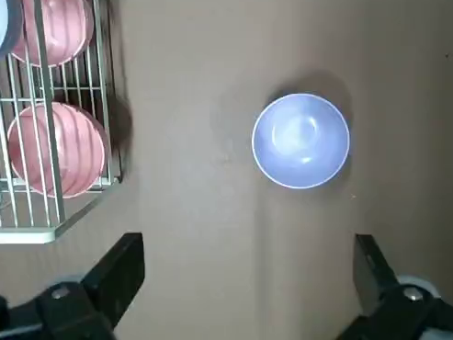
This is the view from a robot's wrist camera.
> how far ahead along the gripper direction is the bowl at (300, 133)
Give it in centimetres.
37.1 cm
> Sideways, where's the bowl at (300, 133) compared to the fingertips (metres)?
0.046 m right
